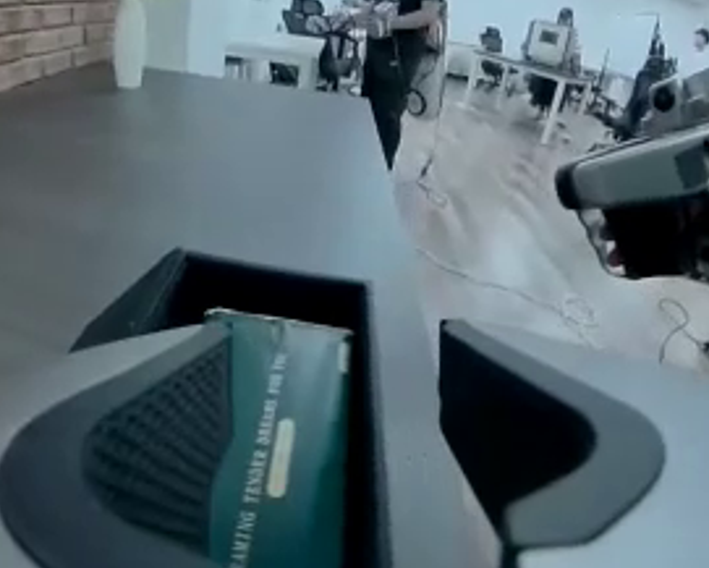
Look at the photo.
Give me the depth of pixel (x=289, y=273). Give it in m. 0.244
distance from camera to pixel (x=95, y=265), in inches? 12.9
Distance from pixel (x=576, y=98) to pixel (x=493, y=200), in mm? 2694
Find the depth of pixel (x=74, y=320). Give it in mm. 279
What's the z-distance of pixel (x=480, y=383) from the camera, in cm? 8.8
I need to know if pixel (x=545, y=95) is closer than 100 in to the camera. no
